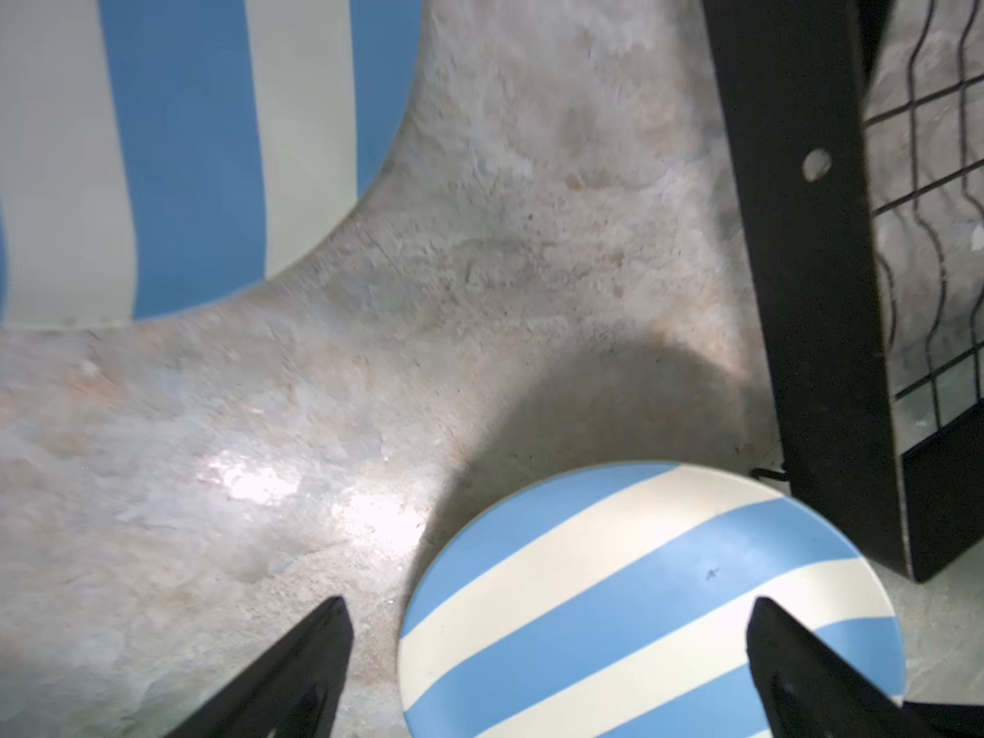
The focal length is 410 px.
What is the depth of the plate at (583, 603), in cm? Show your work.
Actual size ≈ 18.1 cm
Opposite edges: (411, 600), (888, 600)
Size in pixels = 888 − 411 = 477 px
Distance from the camera = focal length × actual size ÷ size in pixels = 410 × 18.1 ÷ 477 = 15.6 cm
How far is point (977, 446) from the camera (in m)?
0.208
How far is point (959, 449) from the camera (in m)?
0.210
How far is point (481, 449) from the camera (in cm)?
17.1
